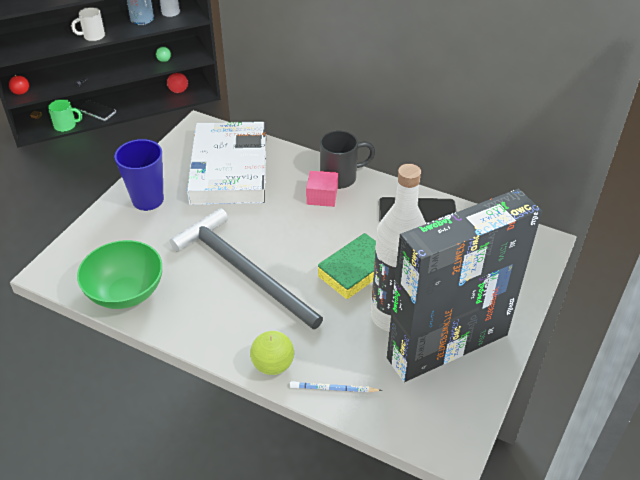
Input: Work out how far the mug at (342, 160) is from the camera's viewpoint. Tell me briefly.
Output: Looks like 1.43 m.
Input: Report the depth value at the bowl at (120, 274). Tell me briefly.
Output: Around 1.32 m.
Input: Taking depth into account, what's the distance between the mug at (342, 160) and the cup at (143, 178)? Tell me briefly.
Output: ~0.36 m
